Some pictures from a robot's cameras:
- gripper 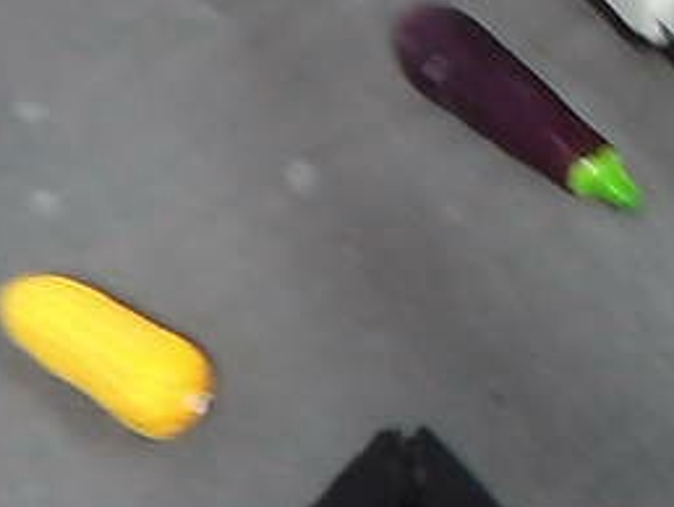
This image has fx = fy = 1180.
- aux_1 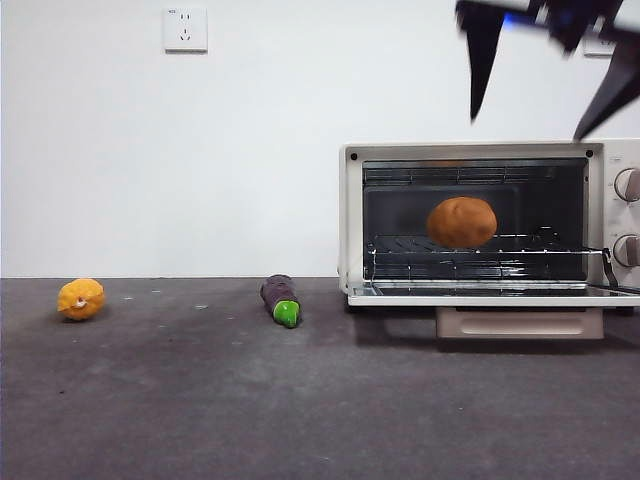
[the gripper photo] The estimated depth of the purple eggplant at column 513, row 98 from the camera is 58.4 centimetres.
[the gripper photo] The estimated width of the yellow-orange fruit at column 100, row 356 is 4.5 centimetres.
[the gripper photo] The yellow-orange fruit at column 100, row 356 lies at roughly 55.6 centimetres from the camera.
